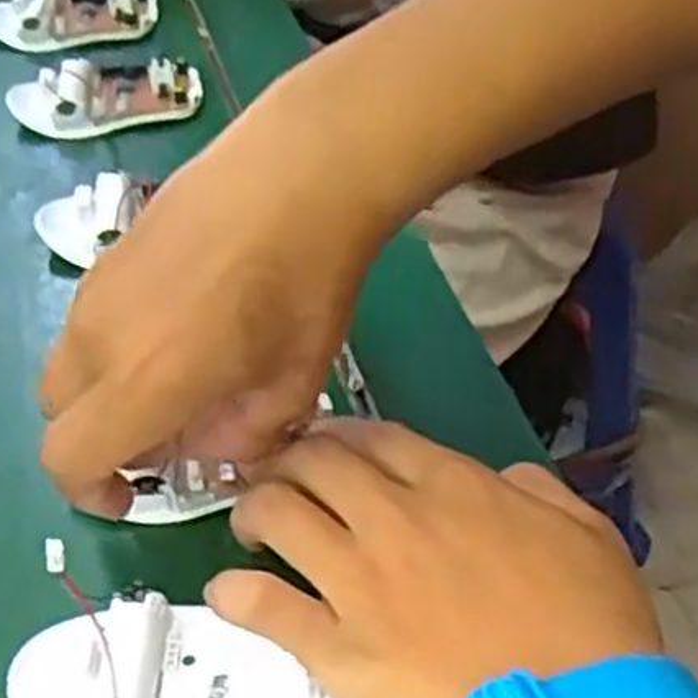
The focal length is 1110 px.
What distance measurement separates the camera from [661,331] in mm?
1420

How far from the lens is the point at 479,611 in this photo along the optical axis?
27.7 centimetres

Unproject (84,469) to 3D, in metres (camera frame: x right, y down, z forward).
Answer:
(-0.074, 0.034, 0.306)

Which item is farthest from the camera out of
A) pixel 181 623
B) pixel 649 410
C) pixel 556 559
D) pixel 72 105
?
pixel 649 410

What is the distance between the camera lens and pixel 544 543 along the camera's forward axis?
0.295 meters

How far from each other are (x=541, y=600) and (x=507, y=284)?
1.959ft

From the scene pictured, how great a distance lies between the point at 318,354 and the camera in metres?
0.319

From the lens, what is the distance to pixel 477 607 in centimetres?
27.8

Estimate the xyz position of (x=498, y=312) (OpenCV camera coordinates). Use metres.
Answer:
(0.114, -0.028, 0.856)

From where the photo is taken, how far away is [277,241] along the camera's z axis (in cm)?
30.0

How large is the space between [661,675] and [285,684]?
0.358 ft

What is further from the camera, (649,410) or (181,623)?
(649,410)

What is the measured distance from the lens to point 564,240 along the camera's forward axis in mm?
899

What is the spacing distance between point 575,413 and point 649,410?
0.244 meters

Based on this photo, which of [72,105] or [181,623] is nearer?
[181,623]

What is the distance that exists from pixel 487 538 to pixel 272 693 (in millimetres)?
79

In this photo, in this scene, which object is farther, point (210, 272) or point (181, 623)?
point (181, 623)

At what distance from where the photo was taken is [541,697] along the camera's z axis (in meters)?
0.249

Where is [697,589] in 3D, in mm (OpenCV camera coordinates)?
(394, 273, 1255)

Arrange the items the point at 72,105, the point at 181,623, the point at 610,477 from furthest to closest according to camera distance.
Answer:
the point at 610,477, the point at 72,105, the point at 181,623

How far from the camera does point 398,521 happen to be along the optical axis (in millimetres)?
301

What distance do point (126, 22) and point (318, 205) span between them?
1.321 feet

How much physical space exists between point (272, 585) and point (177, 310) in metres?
0.080
